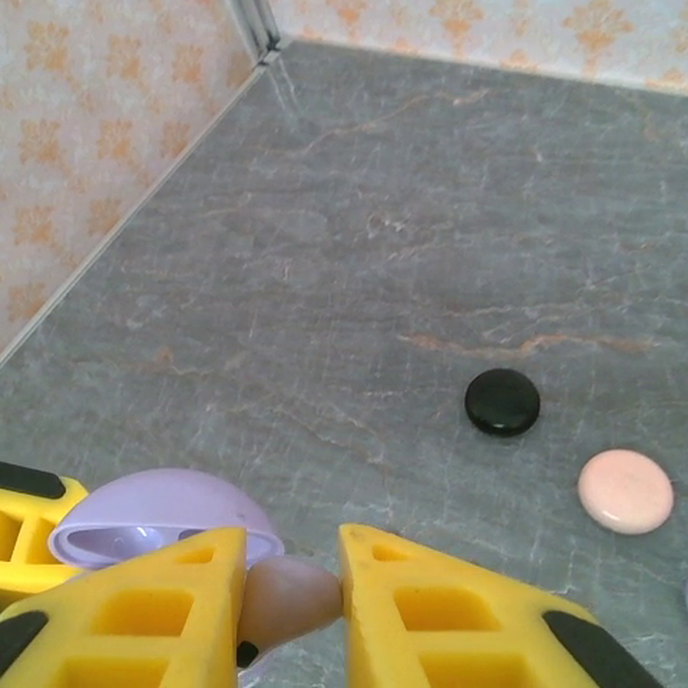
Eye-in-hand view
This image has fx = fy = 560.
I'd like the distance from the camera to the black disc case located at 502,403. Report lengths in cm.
37.8 cm.

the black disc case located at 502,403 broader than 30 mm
Yep.

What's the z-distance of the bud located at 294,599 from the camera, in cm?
8.6 cm.

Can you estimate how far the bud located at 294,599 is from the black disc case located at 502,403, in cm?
32.5 cm.

